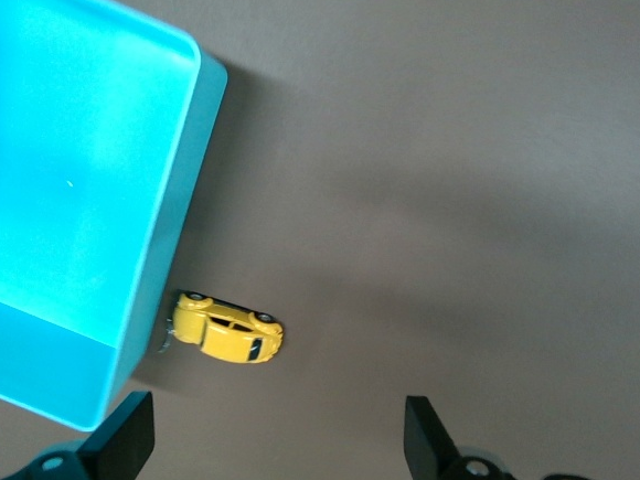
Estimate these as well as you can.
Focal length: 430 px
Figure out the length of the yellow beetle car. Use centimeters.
It's 10.6 cm long.
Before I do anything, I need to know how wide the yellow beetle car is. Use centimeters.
Somewhere near 5.2 cm.
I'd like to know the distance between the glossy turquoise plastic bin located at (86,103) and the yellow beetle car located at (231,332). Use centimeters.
approx 23.7 cm
